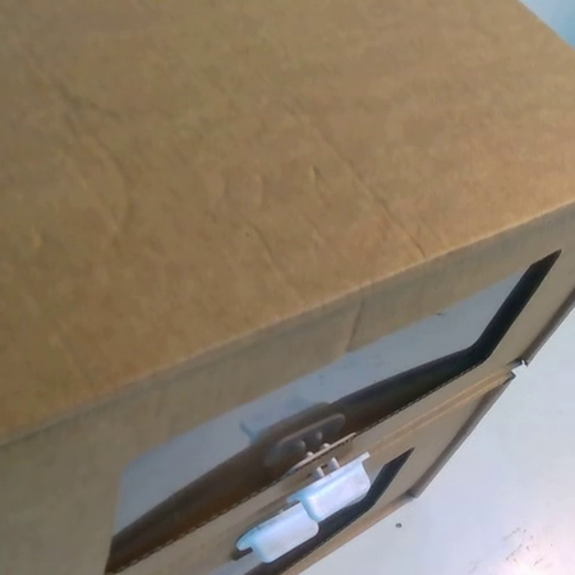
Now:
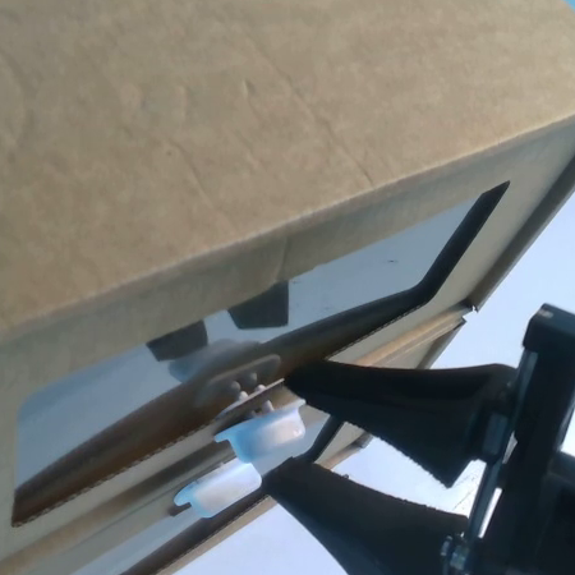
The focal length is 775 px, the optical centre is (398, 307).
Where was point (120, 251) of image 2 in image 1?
[206, 321]
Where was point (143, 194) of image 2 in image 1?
[225, 271]
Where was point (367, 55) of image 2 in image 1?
[420, 138]
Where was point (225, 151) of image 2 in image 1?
[295, 230]
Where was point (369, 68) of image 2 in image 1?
[423, 150]
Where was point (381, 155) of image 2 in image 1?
[433, 229]
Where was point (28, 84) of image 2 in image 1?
[129, 177]
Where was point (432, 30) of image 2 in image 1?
[480, 111]
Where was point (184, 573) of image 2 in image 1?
out of view
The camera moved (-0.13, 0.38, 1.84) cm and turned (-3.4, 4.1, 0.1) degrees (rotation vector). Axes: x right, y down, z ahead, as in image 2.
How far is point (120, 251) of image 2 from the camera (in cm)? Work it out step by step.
In image 1: (206, 321)
Lens distortion: small
Corrected for the turn = (206, 321) rotated by (3.4, -4.1, -0.1) degrees = (146, 275)
Parallax in x = 146 − 120 = 26 px
Pixels from centre = 146 − 398 = -252 px
Depth = (focal length × move right − pixels from centre × move ahead) ÷ parallax = (775 × (-0.13) − (-252) × 1.84) ÷ 26 = (-100.75 − (-463.68)) ÷ 26 = 362.93 ÷ 26 = 14.0 cm
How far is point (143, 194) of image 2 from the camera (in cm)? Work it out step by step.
In image 1: (225, 271)
Lens distortion: small
Corrected for the turn = (225, 271) rotated by (3.4, -4.1, -0.1) degrees = (165, 224)
Parallax in y = 224 − 194 = 30 px
Pixels from centre = 224 − 307 = -83 px
Depth = (focal length × move down − pixels from centre × move ahead) ÷ parallax = (775 × 0.38 − (-83) × 1.84) ÷ 30 = (294.5 − (-152.72)) ÷ 30 = 447.22 ÷ 30 = 14.9 cm
